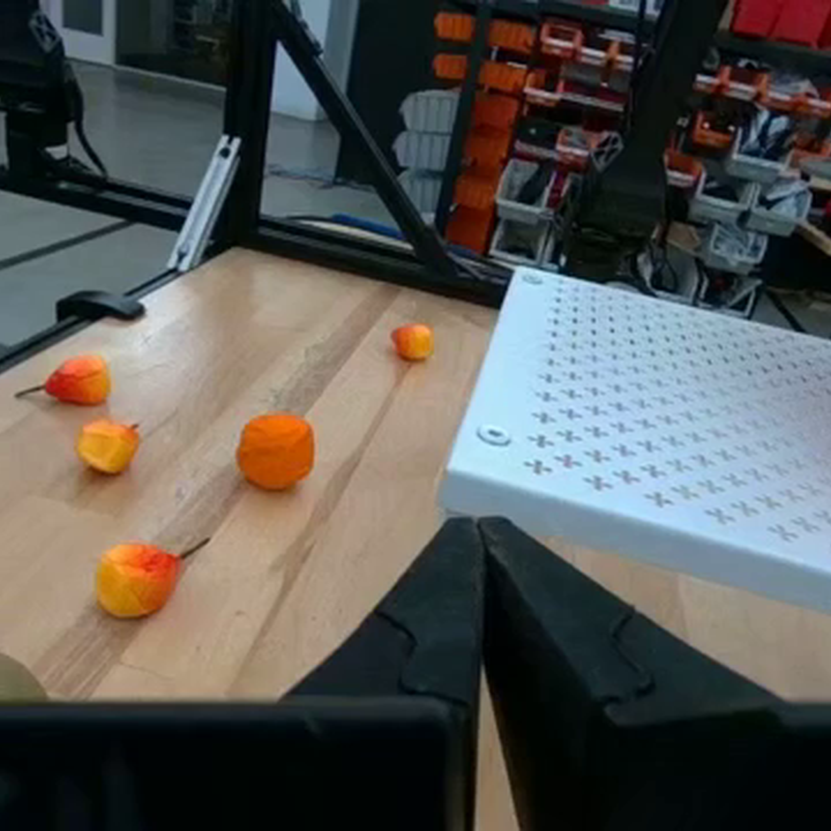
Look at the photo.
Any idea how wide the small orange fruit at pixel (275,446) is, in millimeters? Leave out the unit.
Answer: 39
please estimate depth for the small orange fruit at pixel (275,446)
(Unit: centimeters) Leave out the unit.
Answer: 39.1
